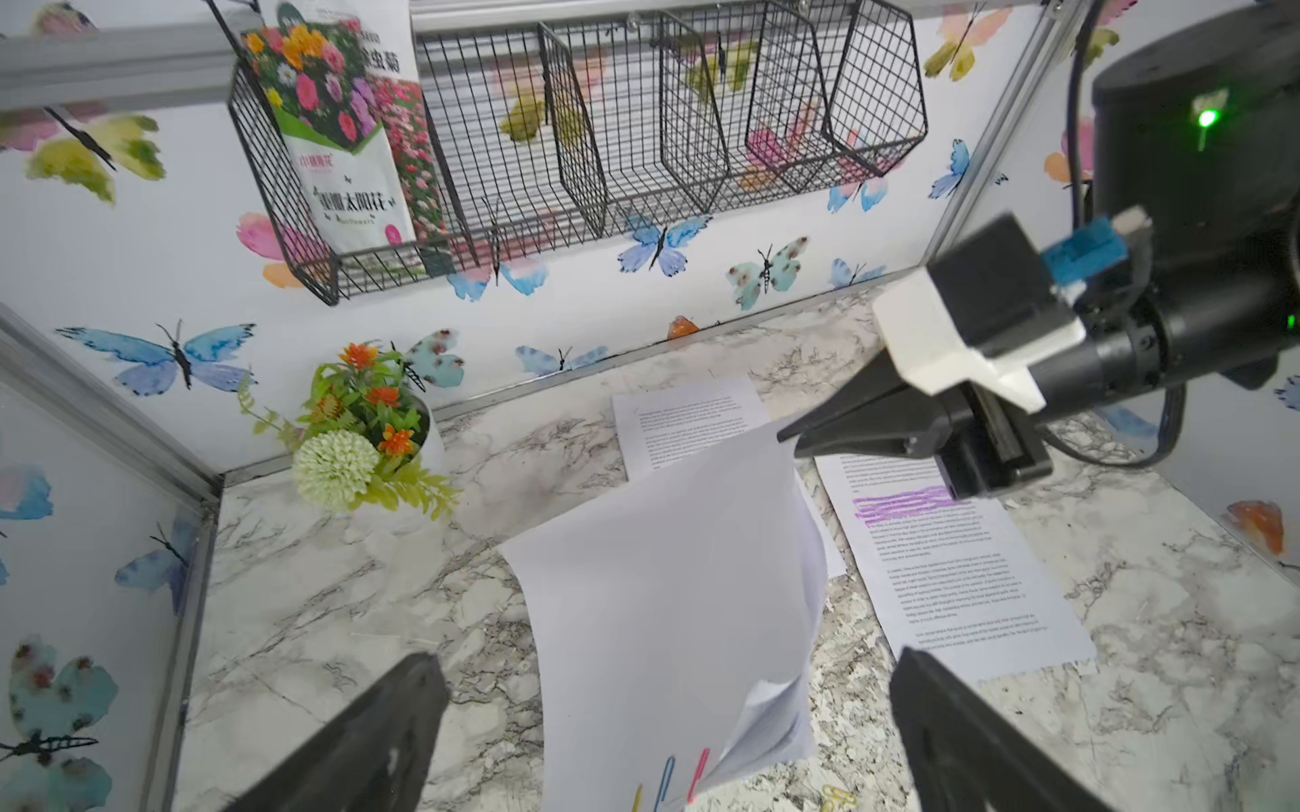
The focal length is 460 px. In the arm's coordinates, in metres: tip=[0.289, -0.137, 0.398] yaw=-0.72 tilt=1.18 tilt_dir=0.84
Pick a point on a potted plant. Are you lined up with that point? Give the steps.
Potted plant: pixel (354, 441)
Going straight down, the gripper lands at: (638, 794)
Offset right in the image: about -0.256 m
Offset up in the image: about 0.220 m
Image right, in the arm's axes = (cos(yaw), sin(yaw)) = (cos(-0.72), sin(-0.72)) = (0.752, -0.659)
Image up, in the arm's axes = (-sin(yaw), cos(yaw)) = (0.659, 0.752)
Move = offset right * image right + offset up * image up = -0.256 * (0.752, -0.659) + 0.220 * (0.659, 0.752) = (-0.048, 0.334) m
New position = tip + move = (0.289, -0.137) + (-0.048, 0.334) = (0.241, 0.197) m
Length of the move = sqrt((-0.048)^2 + 0.334^2) = 0.337 m
Lined up (within 0.02 m)? 0.337 >= 0.02, so no
